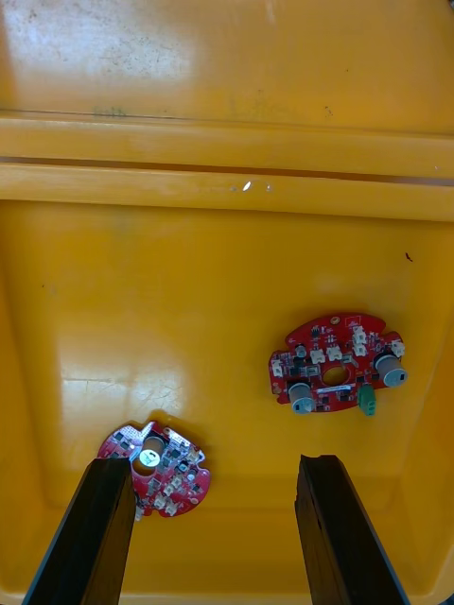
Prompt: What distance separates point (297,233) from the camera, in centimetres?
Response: 22.6 cm.

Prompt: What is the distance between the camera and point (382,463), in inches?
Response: The depth is 12.1 in.

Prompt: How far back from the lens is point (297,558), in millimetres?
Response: Approximately 303 mm.

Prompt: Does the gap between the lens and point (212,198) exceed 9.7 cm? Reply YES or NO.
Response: YES

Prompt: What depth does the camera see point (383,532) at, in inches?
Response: I'd estimate 12.4 in.

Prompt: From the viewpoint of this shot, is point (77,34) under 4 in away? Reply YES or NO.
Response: NO

